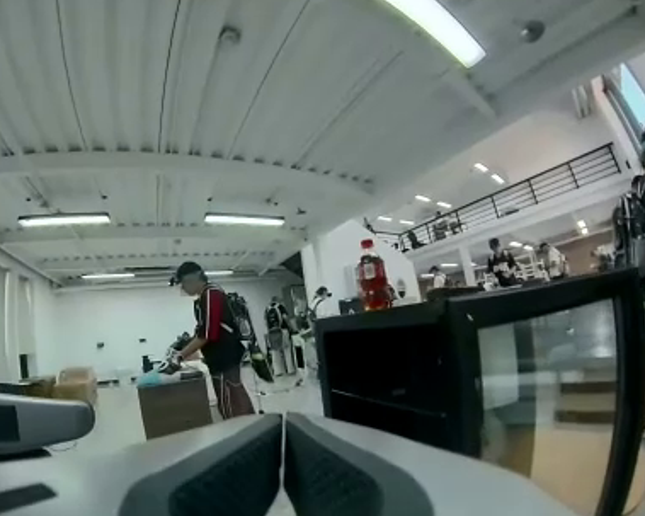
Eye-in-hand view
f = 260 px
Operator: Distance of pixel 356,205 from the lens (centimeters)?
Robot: around 399.1 centimeters
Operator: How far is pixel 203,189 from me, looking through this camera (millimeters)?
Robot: around 3015 millimeters
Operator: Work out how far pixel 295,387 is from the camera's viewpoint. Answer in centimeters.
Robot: around 356.0 centimeters
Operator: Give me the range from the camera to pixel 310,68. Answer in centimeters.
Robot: around 177.5 centimeters
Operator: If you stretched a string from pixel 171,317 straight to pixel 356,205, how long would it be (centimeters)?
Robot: around 423.6 centimeters
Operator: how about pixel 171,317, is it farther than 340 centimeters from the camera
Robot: yes
